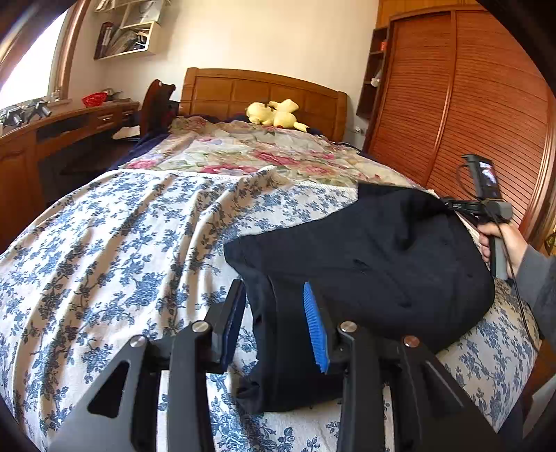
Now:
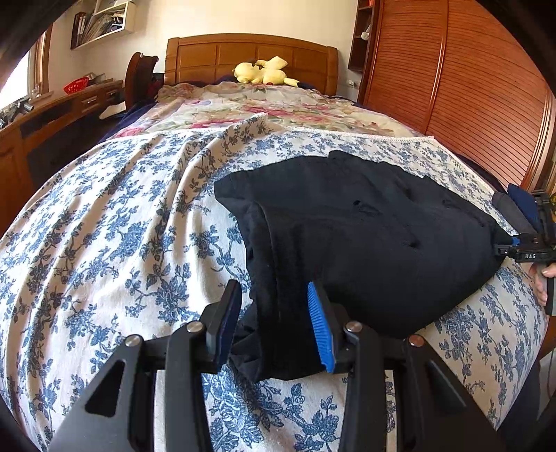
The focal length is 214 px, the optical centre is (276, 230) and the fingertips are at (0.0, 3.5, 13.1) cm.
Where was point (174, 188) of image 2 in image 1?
[187, 243]
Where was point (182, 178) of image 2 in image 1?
[195, 234]
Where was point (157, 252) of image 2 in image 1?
[171, 306]
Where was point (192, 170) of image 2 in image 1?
[204, 226]
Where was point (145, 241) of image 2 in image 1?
[160, 295]
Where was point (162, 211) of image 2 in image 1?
[176, 266]
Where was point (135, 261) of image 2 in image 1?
[151, 313]
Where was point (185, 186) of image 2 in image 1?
[197, 243]
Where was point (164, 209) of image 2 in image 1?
[178, 264]
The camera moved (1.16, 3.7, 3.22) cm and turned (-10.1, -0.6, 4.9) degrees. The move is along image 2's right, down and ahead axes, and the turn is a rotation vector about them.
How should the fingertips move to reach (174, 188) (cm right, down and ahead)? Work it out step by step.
Match in image 1: (187, 243)
Lens distortion: too large to triangulate
Depth ≈ 28.0 cm
Right of the camera ≈ -14.6 cm
Down from the camera ≈ -6.1 cm
From the fingertips = (right, down, depth) - fingertips = (-14.6, -6.1, 28.0) - (0.0, 3.5, 13.1) = (-14.6, -9.6, 14.9) cm
Between the fingers? no
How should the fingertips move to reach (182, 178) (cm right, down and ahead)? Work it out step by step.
Match in image 1: (195, 234)
Lens distortion: too large to triangulate
Depth ≈ 28.8 cm
Right of the camera ≈ -13.7 cm
Down from the camera ≈ -7.7 cm
From the fingertips = (right, down, depth) - fingertips = (-13.7, -7.7, 28.8) - (0.0, 3.5, 13.1) = (-13.7, -11.2, 15.7) cm
Between the fingers? no
